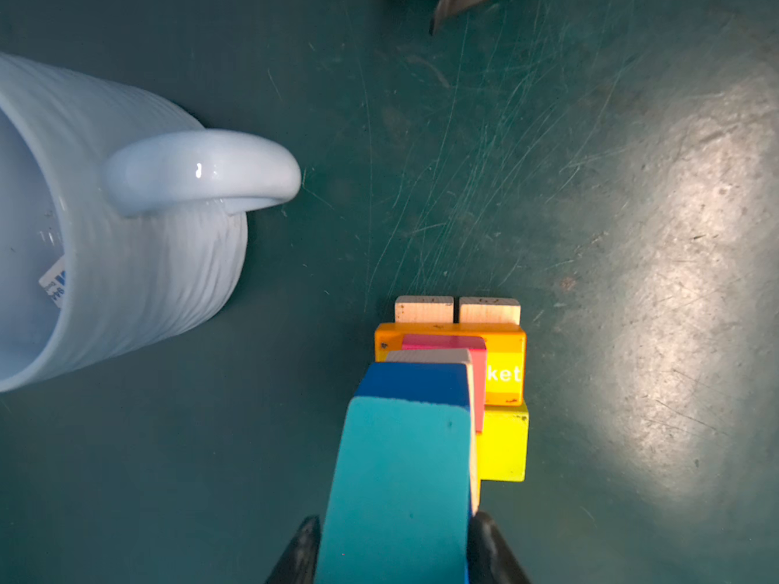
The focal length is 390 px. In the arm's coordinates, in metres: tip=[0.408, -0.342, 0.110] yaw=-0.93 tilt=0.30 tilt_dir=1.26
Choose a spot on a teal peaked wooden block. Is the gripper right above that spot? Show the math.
Teal peaked wooden block: at (398, 485)
Going straight down, the gripper lands at: (389, 536)
Gap right in the image ≈ 0.003 m
Gap up in the image ≈ 0.017 m
Image right, in the arm's axes = (cos(yaw), sin(yaw)) = (cos(-0.93), sin(-0.93)) = (0.598, -0.802)
Image up, in the arm's axes = (-sin(yaw), cos(yaw)) = (0.802, 0.598)
Move = gap right · image right + gap up · image up = 0.003 · (0.598, -0.802) + 0.017 · (0.802, 0.598) = (0.015, 0.008) m
Target = tip + move = (0.408, -0.342) + (0.015, 0.008) = (0.423, -0.334) m
Distance to move = √(0.015² + 0.008²) = 0.017 m
Lined up (within 0.02 m)? 0.017 < 0.02, so yes
